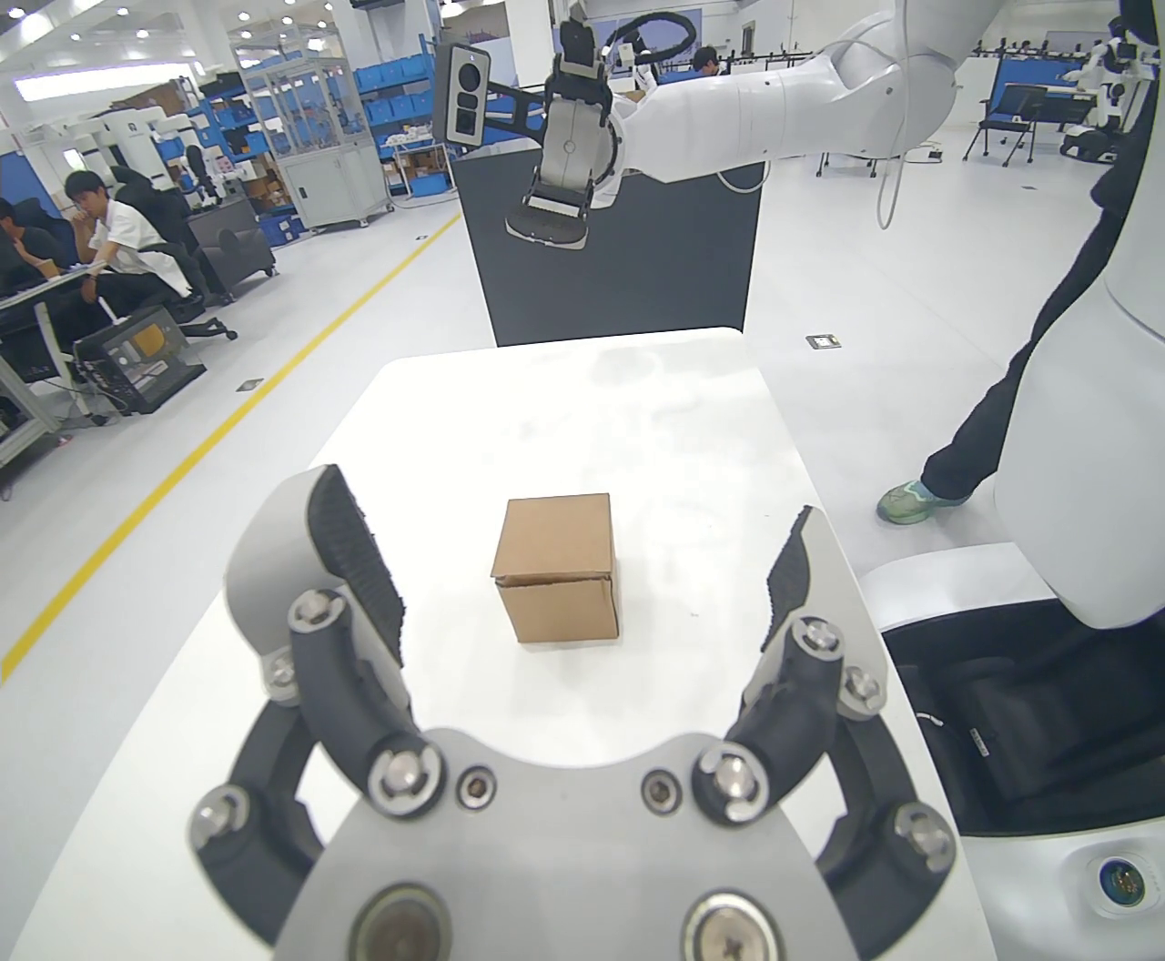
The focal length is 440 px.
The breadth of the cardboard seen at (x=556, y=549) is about 8.2 cm.
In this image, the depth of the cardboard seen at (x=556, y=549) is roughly 30.3 cm.
